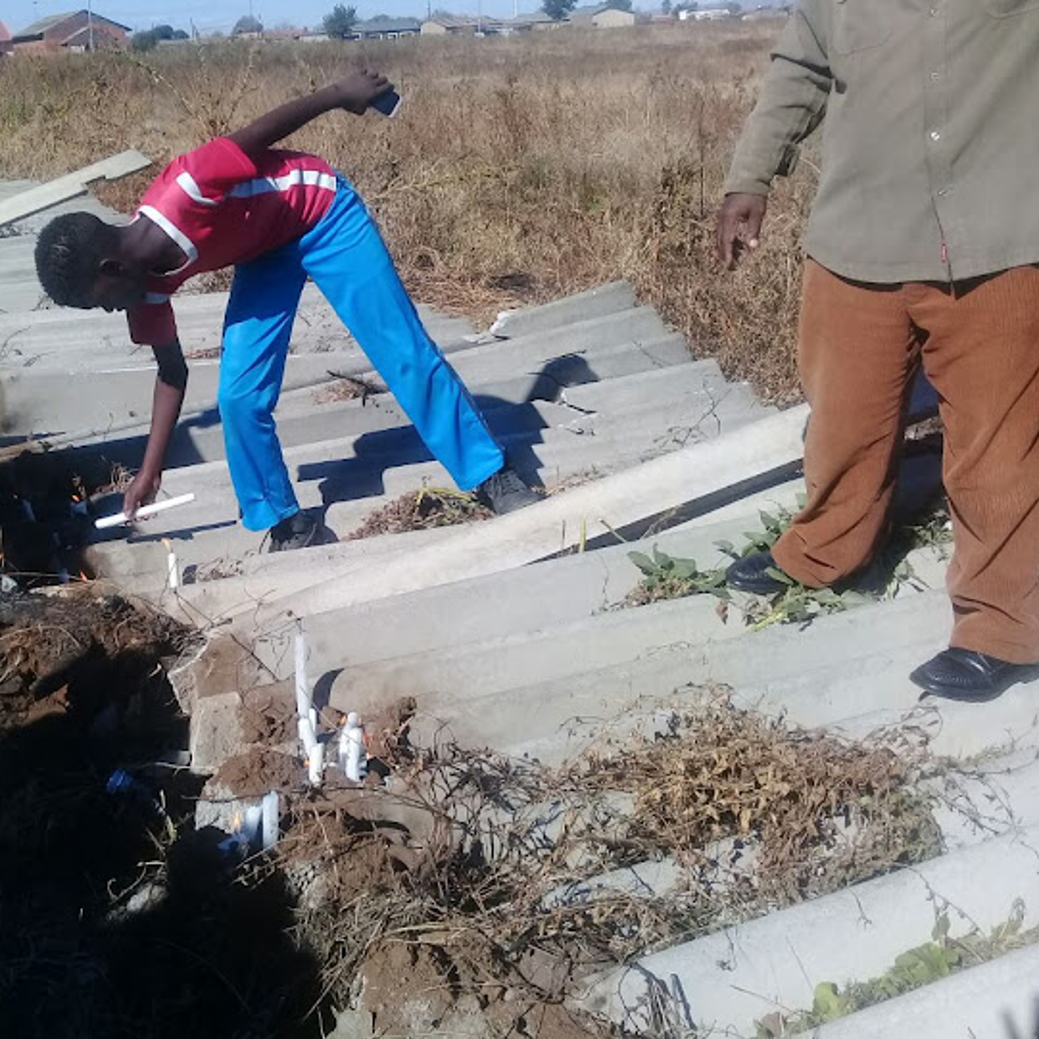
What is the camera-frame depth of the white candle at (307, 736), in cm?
304.1
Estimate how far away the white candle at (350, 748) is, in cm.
298.4
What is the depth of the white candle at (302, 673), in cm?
308.4
